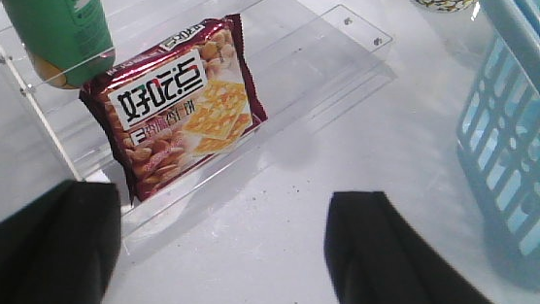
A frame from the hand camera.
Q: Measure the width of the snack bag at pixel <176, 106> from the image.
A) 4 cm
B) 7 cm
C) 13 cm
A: C)
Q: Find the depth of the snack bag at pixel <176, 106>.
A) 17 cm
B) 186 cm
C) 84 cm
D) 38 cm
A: D)
